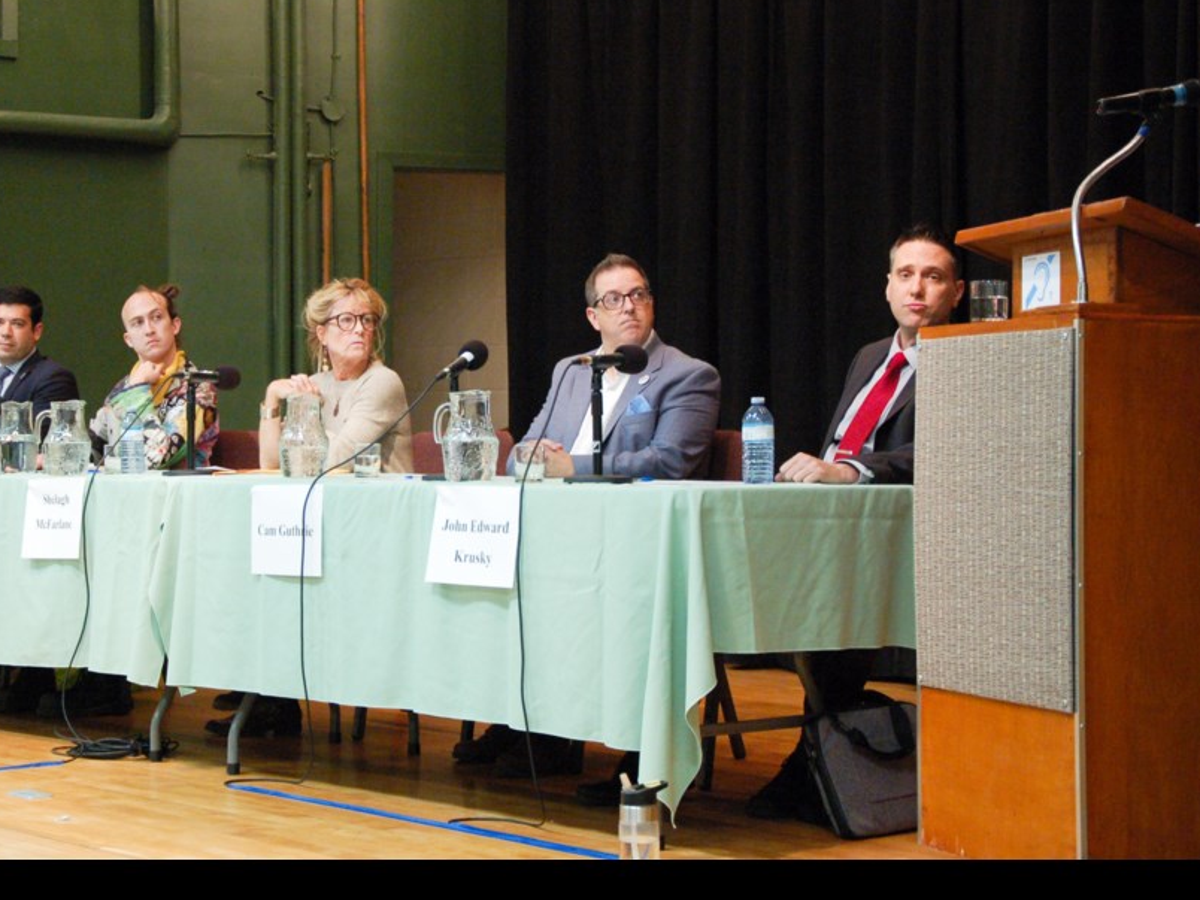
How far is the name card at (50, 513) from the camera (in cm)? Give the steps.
Edge pixels: (53, 476), (53, 561)
Physical size: about 18.6 cm
Size in the image = 561 - 476 = 85 px
Focal length: about 1620 px
Distance from the camera = focal length * physical size / size in the image = 1620 * 18.6 / 85 = 354.5 cm
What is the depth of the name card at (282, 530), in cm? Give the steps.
Edge pixels: (287, 483), (287, 578)
Physical size: about 18.5 cm
Size in the image = 578 - 483 = 95 px
Distance from the camera = focal length * physical size / size in the image = 1620 * 18.5 / 95 = 315.5 cm
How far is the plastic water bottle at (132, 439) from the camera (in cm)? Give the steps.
Edge pixels: (130, 415), (134, 473)
Physical size: about 13.8 cm
Size in the image = sqrt((134 - 130)^2 + (473 - 415)^2) = 58 px
Distance from the camera = focal length * physical size / size in the image = 1620 * 13.8 / 58 = 385.4 cm
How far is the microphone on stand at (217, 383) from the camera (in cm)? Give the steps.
Edge pixels: (234, 367), (182, 469)
Physical size: about 25.4 cm
Size in the image = sqrt((234 - 182)^2 + (469 - 367)^2) = 114 px
Distance from the camera = focal length * physical size / size in the image = 1620 * 25.4 / 114 = 360.9 cm
